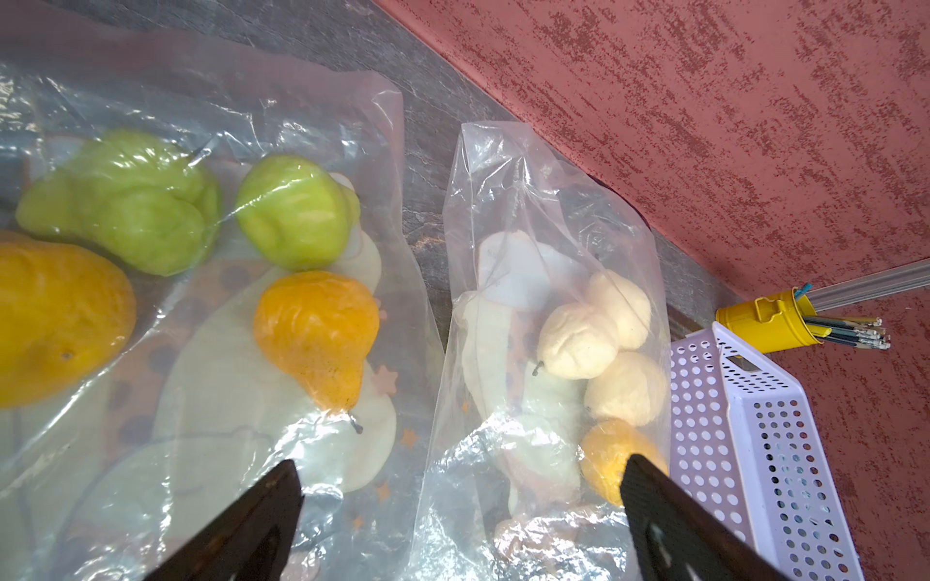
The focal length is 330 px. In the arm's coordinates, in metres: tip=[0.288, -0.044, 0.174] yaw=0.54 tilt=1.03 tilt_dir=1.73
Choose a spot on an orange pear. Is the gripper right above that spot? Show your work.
Orange pear: at (317, 331)
Where the gripper would land: (335, 464)
Offset right in the picture ≈ -0.033 m
Offset up in the picture ≈ 0.066 m
Picture right, in the arm's axes = (cos(yaw), sin(yaw)) = (cos(0.54), sin(0.54)) = (0.858, 0.514)
Picture up, in the arm's axes = (-sin(yaw), cos(yaw)) = (-0.514, 0.858)
Move = offset right × picture right + offset up × picture up = -0.033 × (0.858, 0.514) + 0.066 × (-0.514, 0.858) = (-0.062, 0.040) m
Target = tip + move = (0.288, -0.044) + (-0.062, 0.040) = (0.226, -0.004) m
Distance to move = √((-0.062)² + 0.040²) = 0.074 m
Lined up (within 0.02 m)? 0.074 ≥ 0.02, so no
